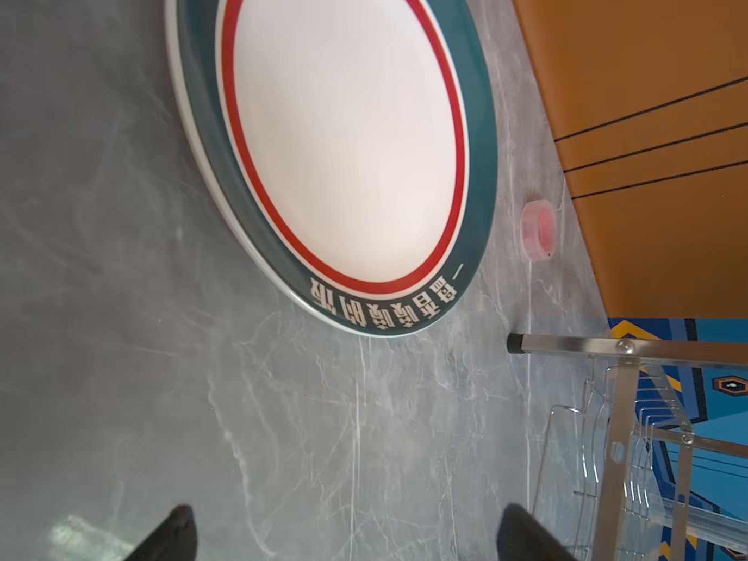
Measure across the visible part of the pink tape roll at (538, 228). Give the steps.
Actual span ≈ 5.0 cm
Edges: (538, 199), (538, 260)
Span in the image = 260 - 199 = 61 px
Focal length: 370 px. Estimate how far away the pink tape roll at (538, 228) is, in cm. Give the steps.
Depth = focal length × actual span / span in the image = 370 × 5.0 / 61 = 30.3 cm
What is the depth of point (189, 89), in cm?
11.5
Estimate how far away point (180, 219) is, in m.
0.137
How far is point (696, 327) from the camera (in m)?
0.479
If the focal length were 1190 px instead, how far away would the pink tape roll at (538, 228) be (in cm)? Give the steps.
Depth = focal length × actual span / span in the image = 1190 × 5.0 / 61 = 97.5 cm
